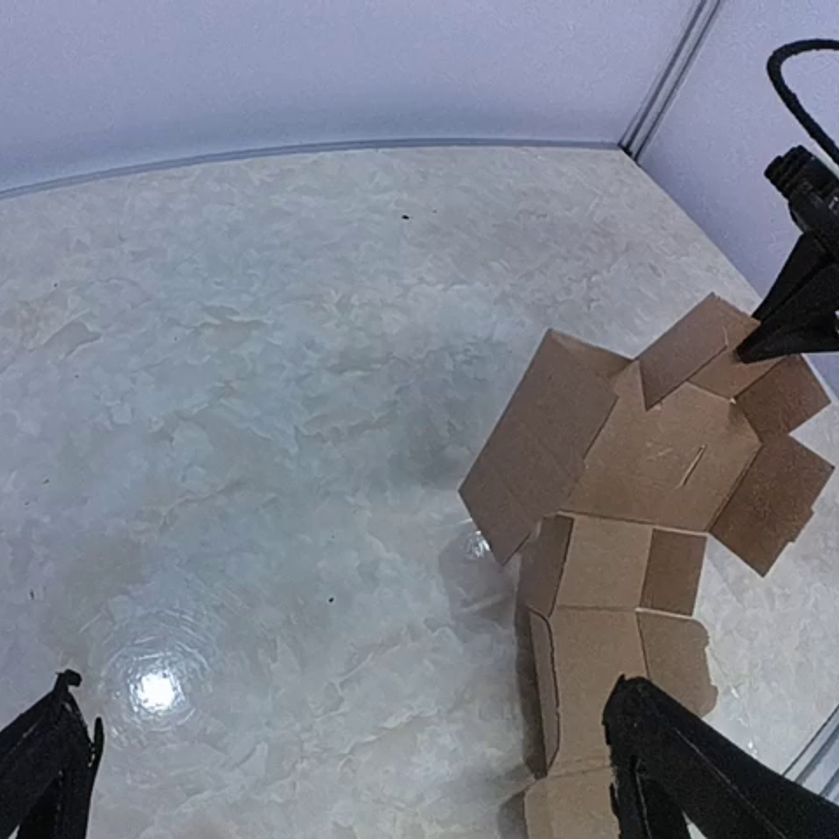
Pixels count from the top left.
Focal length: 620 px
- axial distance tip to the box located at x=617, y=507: 23.3 centimeters
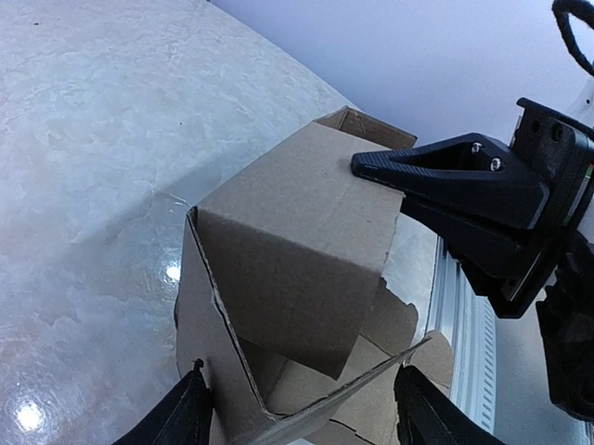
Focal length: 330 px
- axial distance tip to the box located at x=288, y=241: 1.5 centimeters
